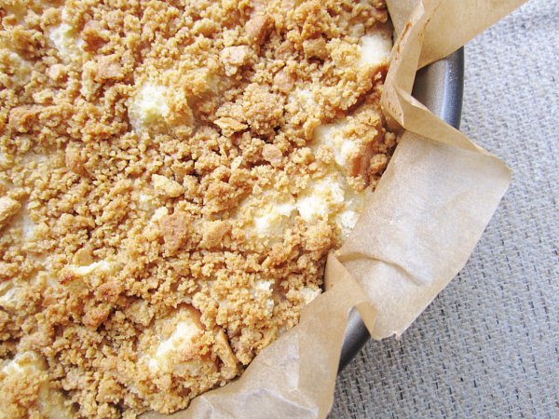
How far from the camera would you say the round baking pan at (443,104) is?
9.7 in

